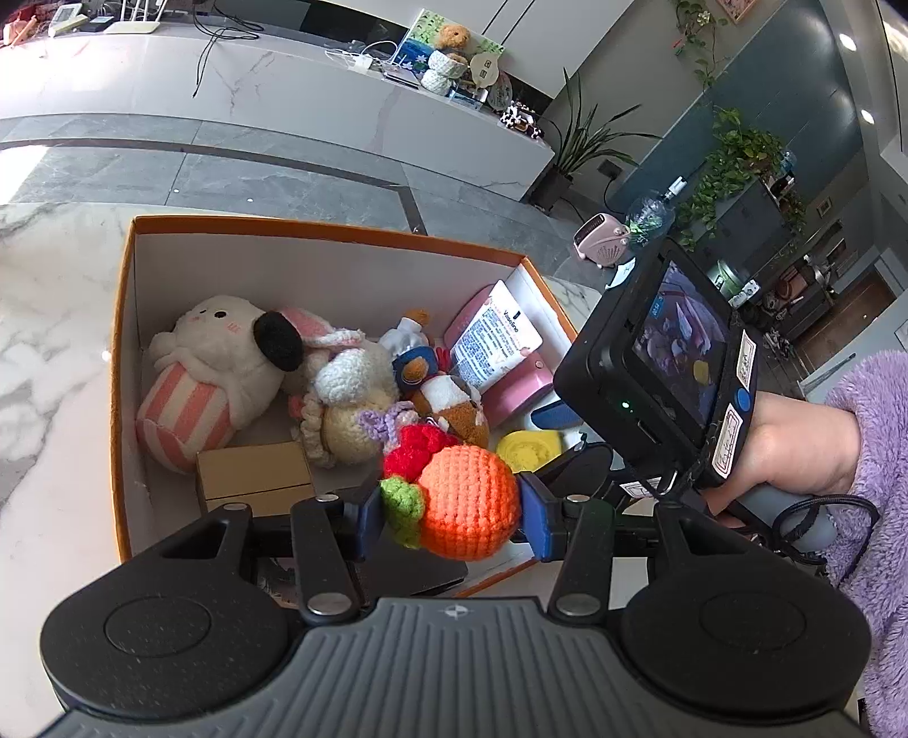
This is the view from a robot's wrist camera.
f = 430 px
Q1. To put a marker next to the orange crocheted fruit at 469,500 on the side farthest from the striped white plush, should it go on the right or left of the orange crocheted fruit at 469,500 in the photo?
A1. Right.

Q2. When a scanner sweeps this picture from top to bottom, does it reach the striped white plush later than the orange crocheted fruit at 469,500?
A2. No.

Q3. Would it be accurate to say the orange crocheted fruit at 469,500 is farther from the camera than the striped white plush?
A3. No.

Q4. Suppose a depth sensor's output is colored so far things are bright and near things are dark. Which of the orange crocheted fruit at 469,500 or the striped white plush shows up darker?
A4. The orange crocheted fruit.

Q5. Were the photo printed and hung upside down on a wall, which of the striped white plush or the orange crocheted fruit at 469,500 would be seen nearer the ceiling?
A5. The orange crocheted fruit.

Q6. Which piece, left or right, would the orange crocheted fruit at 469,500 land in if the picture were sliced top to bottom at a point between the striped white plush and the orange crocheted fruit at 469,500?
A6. Right.

